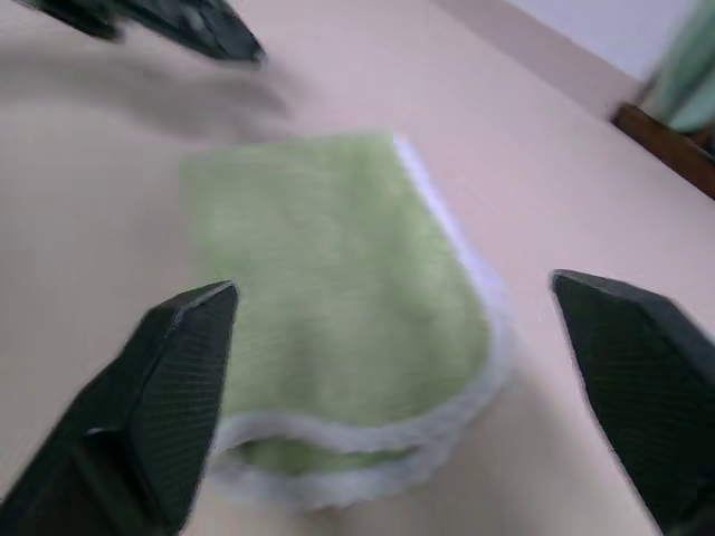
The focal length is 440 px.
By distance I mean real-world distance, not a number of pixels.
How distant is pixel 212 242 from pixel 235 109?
126mm

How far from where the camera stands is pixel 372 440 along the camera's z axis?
157mm

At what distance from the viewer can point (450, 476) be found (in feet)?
0.504

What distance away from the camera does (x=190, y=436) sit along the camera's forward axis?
0.239 ft

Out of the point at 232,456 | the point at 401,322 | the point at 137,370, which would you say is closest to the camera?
the point at 137,370

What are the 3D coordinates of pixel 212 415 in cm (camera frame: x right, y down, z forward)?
(-2.6, 2.8, 8.4)

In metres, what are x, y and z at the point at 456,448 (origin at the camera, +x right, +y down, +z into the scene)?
(0.038, 0.066, 0.161)

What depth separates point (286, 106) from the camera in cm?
30.8

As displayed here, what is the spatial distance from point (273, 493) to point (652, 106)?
504 millimetres

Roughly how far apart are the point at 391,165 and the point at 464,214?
0.058 meters

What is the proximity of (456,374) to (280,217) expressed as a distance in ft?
0.379

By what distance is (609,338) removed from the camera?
0.080 meters

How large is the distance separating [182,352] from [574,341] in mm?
78

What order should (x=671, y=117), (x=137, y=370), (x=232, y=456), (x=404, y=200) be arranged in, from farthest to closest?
(x=671, y=117) → (x=404, y=200) → (x=232, y=456) → (x=137, y=370)

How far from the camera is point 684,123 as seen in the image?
0.402 meters

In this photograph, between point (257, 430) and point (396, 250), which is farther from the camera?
point (396, 250)

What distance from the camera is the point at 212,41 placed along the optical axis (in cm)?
22.4

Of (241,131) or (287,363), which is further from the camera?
(241,131)

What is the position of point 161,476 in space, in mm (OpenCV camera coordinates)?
(-28, 30, 64)

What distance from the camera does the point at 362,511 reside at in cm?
14.1

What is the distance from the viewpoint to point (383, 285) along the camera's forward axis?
8.25 inches

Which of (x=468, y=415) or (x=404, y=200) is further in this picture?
(x=404, y=200)

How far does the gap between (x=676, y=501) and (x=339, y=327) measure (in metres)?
0.134
